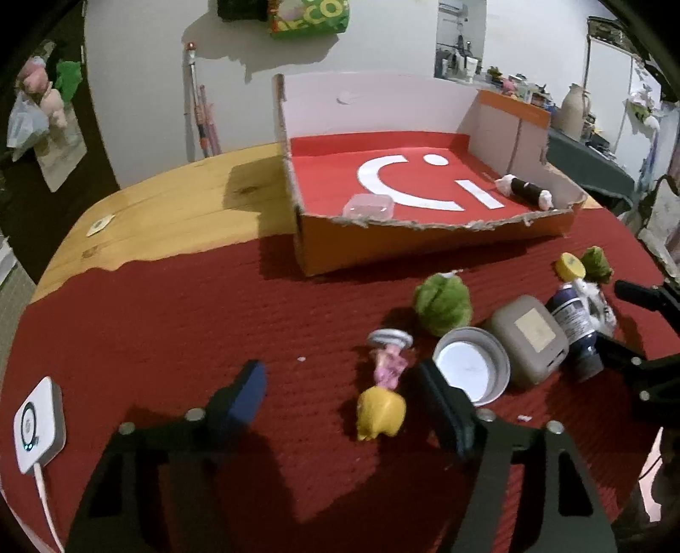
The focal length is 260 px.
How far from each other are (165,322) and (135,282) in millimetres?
63

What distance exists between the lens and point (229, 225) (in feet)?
0.687

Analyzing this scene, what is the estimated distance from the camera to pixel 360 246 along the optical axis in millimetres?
139

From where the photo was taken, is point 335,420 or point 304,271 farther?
point 304,271

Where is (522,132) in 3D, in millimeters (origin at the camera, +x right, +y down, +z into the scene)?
(220, -197, 212)

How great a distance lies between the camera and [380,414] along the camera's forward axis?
96 mm

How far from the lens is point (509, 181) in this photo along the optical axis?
217mm

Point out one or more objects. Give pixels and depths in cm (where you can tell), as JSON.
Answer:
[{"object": "orange cardboard box", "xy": [425, 240], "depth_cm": 13.7}, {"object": "green fuzzy ball", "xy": [442, 304], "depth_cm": 11.2}, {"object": "white lid", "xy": [472, 370], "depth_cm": 11.4}, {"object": "clear case", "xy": [369, 206]}, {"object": "black roll", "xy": [525, 192], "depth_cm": 20.6}]

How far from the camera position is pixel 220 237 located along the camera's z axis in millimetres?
198

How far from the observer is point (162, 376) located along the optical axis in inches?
4.64

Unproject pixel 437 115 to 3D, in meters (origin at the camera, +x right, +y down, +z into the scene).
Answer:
(0.130, -0.241, 0.272)

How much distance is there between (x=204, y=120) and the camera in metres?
0.848

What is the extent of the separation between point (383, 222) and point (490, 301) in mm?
88

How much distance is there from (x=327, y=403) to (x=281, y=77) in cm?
20.6

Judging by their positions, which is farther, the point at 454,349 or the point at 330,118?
the point at 330,118

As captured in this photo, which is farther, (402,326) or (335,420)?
(402,326)

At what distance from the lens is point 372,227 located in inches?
4.98

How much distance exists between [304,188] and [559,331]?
0.780ft
